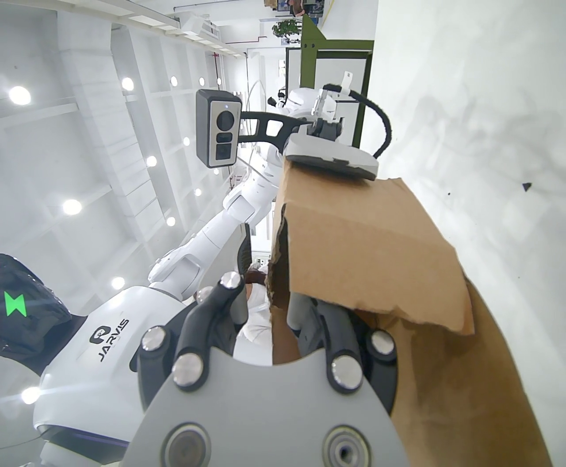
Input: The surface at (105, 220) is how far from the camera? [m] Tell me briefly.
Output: Looks like 3.93 m.
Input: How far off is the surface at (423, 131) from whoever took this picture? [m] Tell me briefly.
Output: The camera is 0.30 m from the surface at (423, 131).
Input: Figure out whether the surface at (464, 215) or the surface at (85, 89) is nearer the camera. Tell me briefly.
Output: Should be the surface at (464, 215).
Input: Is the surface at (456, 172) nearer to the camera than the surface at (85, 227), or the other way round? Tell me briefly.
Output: The surface at (456, 172) is closer to the camera.
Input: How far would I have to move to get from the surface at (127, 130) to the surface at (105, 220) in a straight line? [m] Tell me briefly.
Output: Somewhere around 1.83 m.
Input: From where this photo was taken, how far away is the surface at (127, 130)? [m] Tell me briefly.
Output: 4.06 m, roughly.
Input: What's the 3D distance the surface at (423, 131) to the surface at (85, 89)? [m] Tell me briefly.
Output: ~4.99 m
